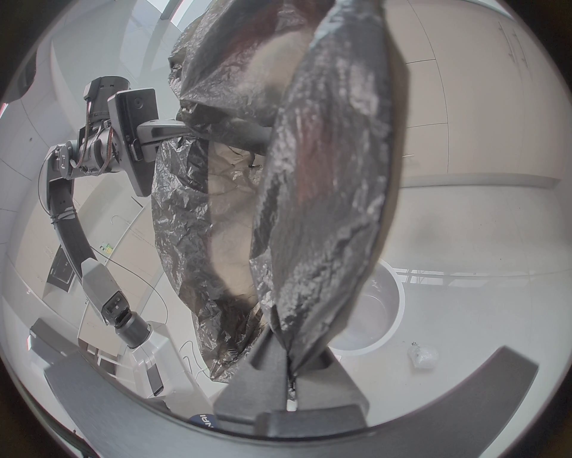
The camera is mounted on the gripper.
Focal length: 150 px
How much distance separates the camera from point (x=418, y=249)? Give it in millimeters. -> 465mm
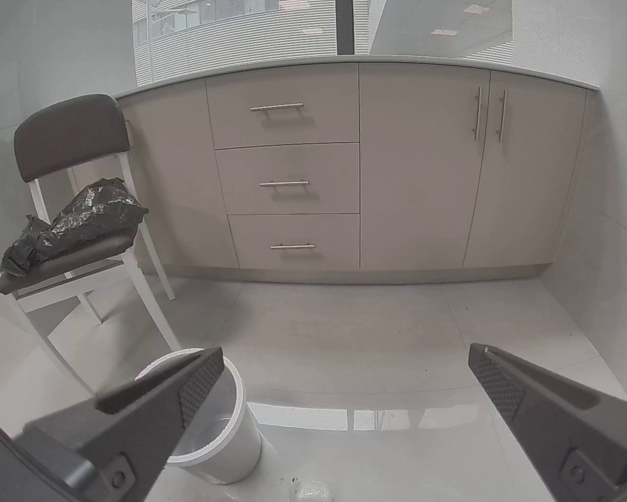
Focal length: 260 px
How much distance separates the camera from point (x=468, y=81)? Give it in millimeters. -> 529mm
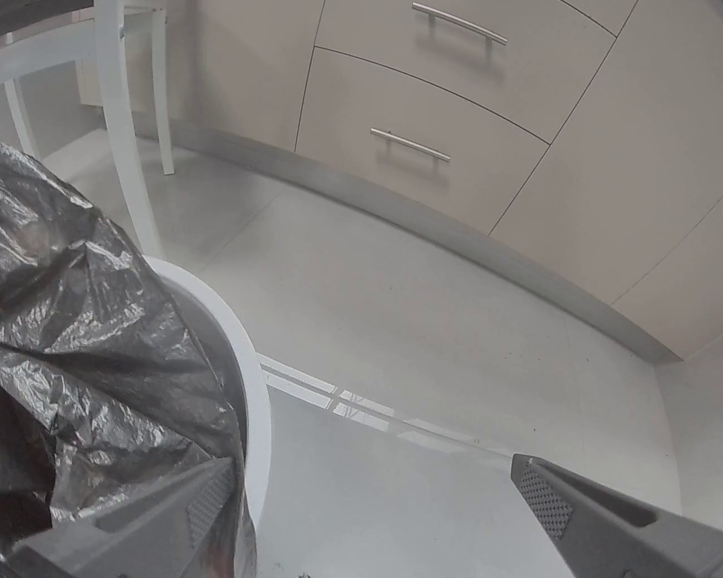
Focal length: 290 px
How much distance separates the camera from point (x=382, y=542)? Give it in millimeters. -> 276mm
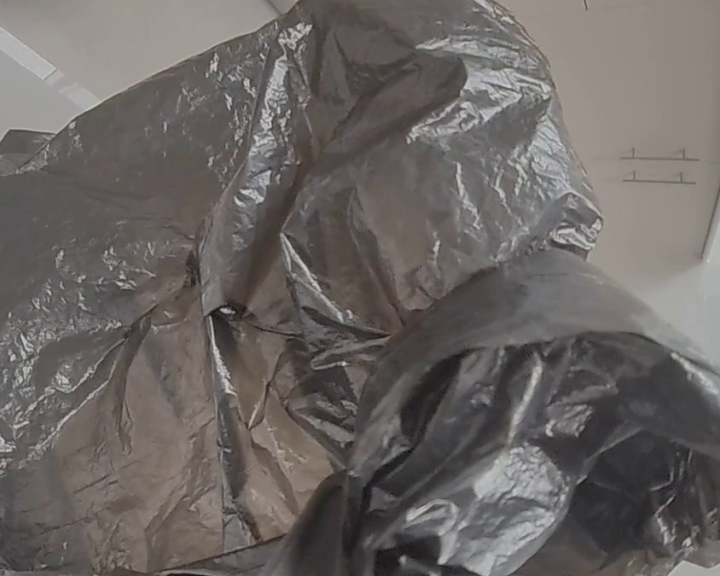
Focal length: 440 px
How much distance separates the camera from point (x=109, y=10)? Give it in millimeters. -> 510mm
